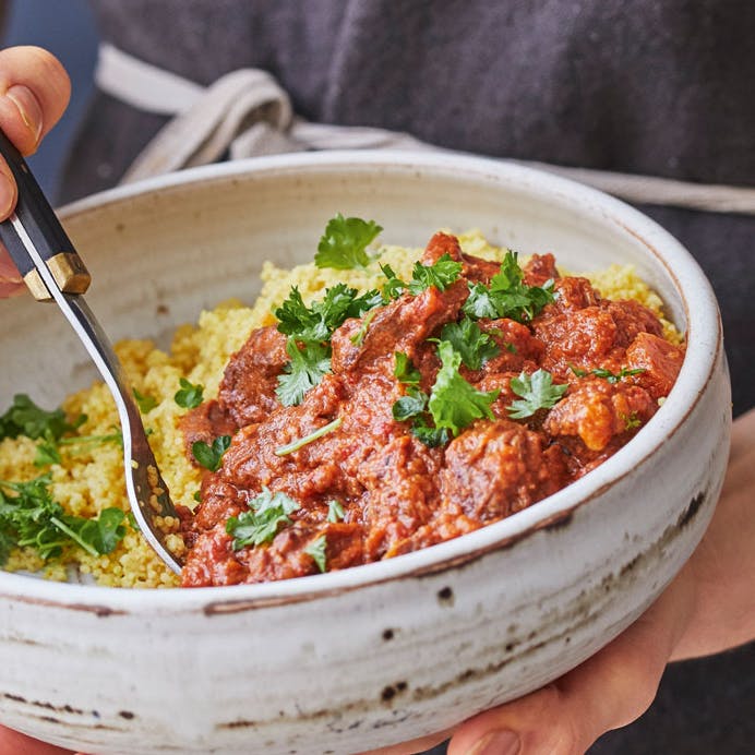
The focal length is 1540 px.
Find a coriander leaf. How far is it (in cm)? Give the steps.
Location: (323, 312)
Opposite edges: (278, 325), (381, 296)
Apparent size = √((381 - 278)² + (325 - 296)²) = 107 px
Actual size ≈ 2.6 cm
Distance = focal length × actual size / apparent size = 1540 × 2.6 / 107 = 37.4 cm
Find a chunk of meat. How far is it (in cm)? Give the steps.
Location: (396, 327)
Opposite edges: (331, 361), (468, 291)
Apparent size = √((468 - 331)² + (361 - 291)²) = 154 px
Actual size ≈ 3.6 cm
Distance = focal length × actual size / apparent size = 1540 × 3.6 / 154 = 36.0 cm
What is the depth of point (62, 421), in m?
0.422
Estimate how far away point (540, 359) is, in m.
0.367
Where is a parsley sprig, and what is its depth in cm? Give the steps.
Location: (314, 335)
Opposite edges: (278, 398), (345, 285)
Apparent size = √((345 - 278)² + (398 - 285)²) = 131 px
Actual size ≈ 3.2 cm
Distance = focal length × actual size / apparent size = 1540 × 3.2 / 131 = 37.6 cm
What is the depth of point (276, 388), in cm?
38.3
